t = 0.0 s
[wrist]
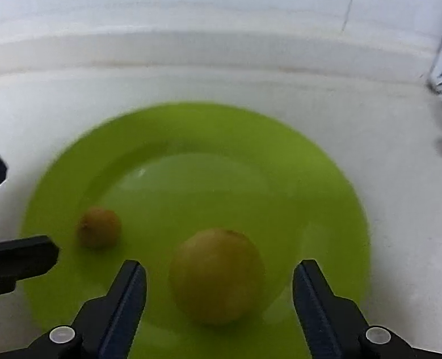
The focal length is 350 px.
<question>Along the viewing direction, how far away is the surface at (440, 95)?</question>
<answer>roughly 14.2 inches</answer>
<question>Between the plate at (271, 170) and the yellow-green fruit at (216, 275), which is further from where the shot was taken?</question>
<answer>the plate</answer>
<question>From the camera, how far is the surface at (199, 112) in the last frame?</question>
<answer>roughly 10.8 inches</answer>
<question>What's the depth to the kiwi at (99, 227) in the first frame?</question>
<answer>roughly 7.6 inches</answer>
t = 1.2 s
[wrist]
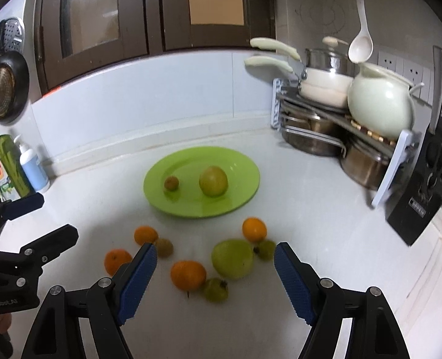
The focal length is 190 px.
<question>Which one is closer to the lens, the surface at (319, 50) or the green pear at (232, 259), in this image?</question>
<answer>the green pear at (232, 259)</answer>
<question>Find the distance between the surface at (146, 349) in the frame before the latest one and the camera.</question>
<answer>roughly 6.5 inches</answer>
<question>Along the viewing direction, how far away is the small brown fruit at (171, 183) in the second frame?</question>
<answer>roughly 13.0 inches</answer>
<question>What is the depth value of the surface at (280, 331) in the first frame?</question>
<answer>roughly 6.8 inches</answer>
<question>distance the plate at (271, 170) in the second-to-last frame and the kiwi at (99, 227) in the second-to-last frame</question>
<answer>roughly 5.1 inches</answer>
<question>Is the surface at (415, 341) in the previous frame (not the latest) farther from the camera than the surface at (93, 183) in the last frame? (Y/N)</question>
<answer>N</answer>
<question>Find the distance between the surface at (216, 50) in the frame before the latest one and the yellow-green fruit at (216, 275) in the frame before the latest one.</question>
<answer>roughly 10.1 inches</answer>
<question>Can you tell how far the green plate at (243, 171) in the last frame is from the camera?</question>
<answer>roughly 14.6 inches</answer>
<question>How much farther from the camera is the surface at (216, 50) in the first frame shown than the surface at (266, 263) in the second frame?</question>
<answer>4.7 inches</answer>
